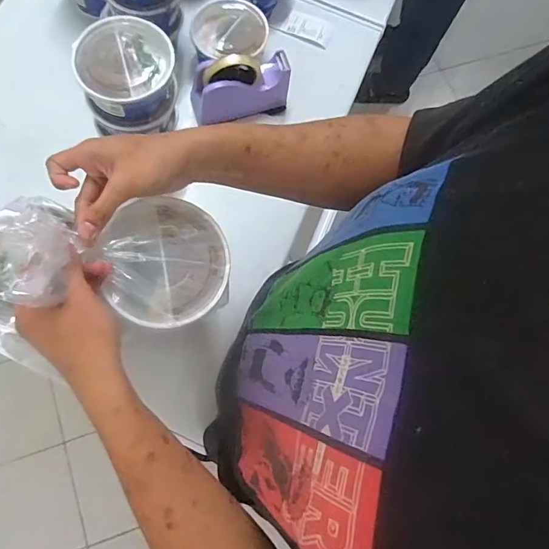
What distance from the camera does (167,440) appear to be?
352mm

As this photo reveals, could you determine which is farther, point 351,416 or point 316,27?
point 316,27

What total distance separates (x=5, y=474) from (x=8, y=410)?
190 millimetres

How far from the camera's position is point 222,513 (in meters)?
0.343

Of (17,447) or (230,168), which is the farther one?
(17,447)

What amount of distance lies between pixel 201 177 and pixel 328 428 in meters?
0.252

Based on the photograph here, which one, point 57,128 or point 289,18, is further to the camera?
point 289,18

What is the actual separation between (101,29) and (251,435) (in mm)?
524

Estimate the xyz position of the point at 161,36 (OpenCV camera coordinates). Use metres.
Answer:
(-0.149, -0.313, 0.545)

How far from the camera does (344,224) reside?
0.328m

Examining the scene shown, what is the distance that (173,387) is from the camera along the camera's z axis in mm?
641

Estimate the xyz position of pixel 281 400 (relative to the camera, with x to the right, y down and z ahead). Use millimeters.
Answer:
(2, 91, 328)

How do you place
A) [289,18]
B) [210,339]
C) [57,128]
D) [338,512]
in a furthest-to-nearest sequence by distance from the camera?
1. [289,18]
2. [57,128]
3. [210,339]
4. [338,512]

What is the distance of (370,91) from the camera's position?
1.772 metres

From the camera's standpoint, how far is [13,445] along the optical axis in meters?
1.319

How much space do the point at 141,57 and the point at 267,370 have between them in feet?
1.442

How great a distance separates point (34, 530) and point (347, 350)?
58.62 inches

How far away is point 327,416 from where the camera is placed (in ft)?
0.878

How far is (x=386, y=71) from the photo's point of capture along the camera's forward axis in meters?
1.730

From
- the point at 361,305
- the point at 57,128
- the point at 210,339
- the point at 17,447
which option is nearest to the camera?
the point at 361,305

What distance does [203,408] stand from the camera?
0.643m

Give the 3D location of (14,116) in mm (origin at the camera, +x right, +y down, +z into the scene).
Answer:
(-464, -281, 708)

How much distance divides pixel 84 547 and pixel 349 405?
56.33 inches
